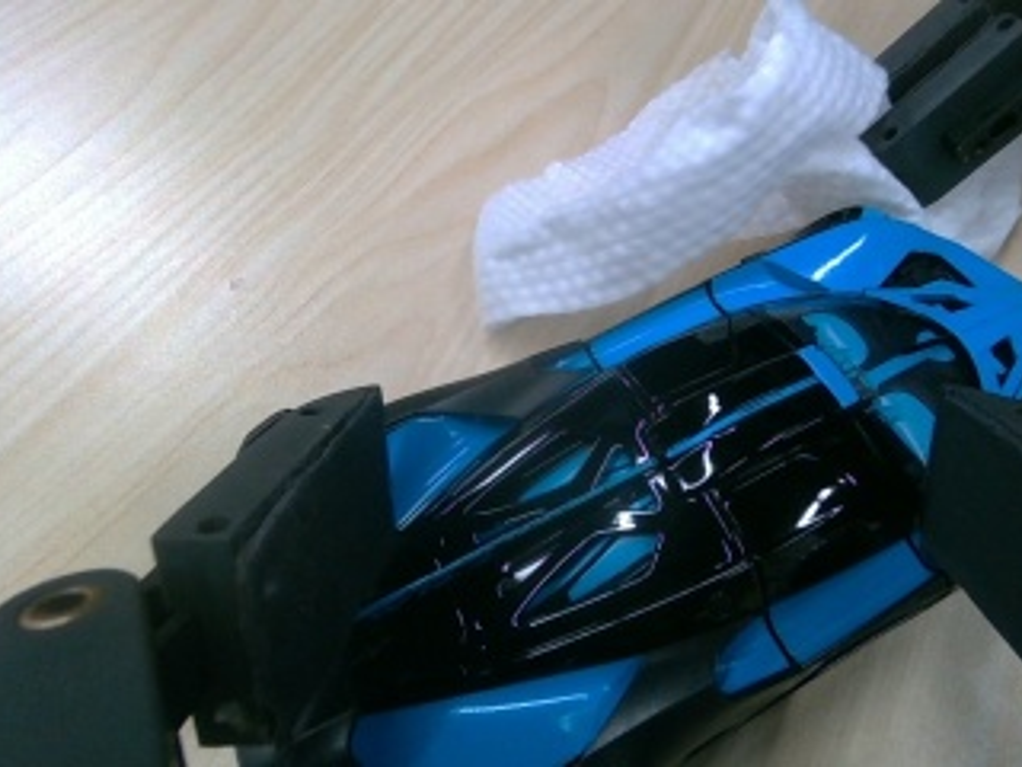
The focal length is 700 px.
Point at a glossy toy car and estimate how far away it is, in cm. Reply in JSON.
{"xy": [653, 487], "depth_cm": 9.5}
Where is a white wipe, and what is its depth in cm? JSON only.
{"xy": [739, 158], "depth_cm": 13.2}
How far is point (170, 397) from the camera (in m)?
0.14
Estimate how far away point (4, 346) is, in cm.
15.1
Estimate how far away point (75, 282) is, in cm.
16.0
